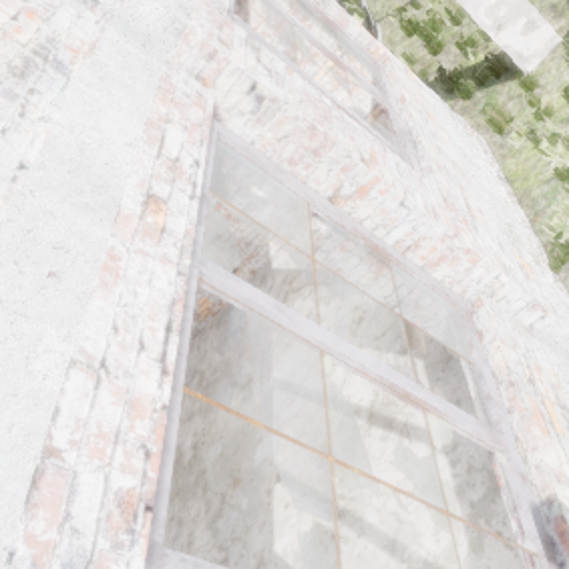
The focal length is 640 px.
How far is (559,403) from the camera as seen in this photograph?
405cm

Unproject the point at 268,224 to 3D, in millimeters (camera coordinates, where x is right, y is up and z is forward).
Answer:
(-86, 360, 4084)

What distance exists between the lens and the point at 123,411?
173 centimetres

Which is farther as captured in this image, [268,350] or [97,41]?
[268,350]

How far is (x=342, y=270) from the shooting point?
14.1ft

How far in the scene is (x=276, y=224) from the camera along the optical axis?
4.08 meters

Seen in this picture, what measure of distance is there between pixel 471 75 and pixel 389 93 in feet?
11.9

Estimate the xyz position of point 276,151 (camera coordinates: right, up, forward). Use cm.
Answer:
(-3, 75, 378)

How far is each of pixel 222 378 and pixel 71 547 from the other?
25.3ft

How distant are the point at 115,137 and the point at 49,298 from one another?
1.00 metres

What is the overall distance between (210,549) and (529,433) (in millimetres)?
4679

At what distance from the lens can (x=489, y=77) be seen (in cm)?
956

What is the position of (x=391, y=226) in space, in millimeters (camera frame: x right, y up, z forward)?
(691, 355, 4099)

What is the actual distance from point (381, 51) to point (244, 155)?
4929mm

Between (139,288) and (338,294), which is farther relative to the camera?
(338,294)

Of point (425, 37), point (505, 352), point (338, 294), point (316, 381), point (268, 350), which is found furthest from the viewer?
point (425, 37)

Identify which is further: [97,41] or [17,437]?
[97,41]

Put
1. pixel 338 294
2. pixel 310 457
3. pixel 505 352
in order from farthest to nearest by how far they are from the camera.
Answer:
pixel 338 294 > pixel 310 457 > pixel 505 352

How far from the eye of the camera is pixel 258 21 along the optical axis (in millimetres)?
7727

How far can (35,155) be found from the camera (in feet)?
7.27

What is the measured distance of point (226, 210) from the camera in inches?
365

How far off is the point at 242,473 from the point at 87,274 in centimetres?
573

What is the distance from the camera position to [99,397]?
1.71 metres
